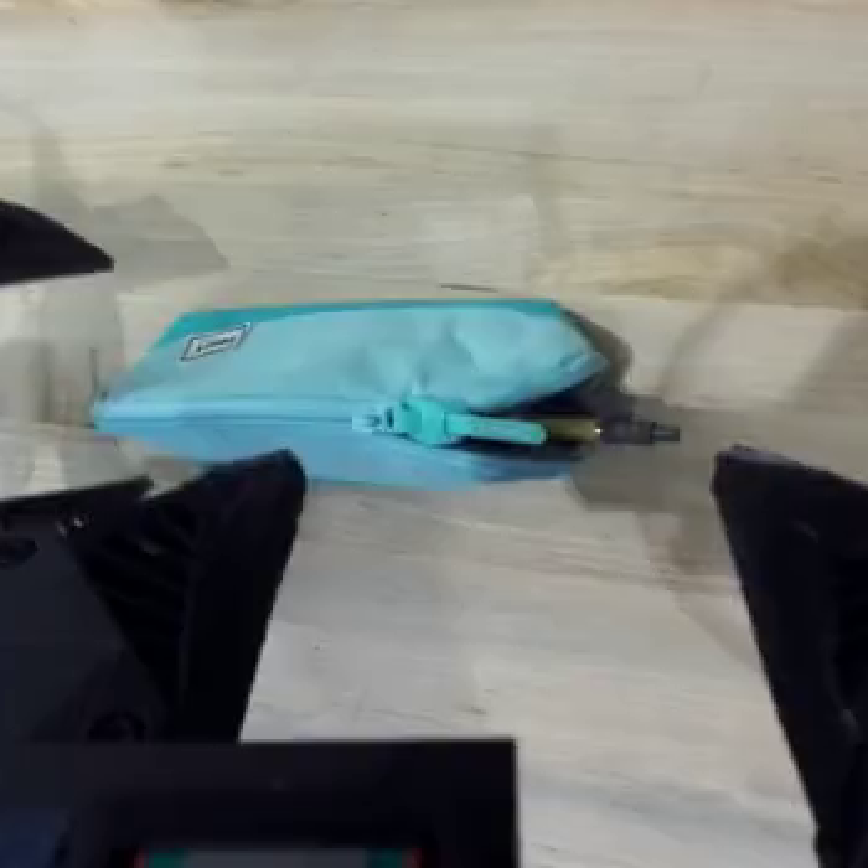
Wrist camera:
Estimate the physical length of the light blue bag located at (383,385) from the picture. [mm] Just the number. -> 210
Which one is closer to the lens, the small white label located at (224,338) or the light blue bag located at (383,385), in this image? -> light blue bag
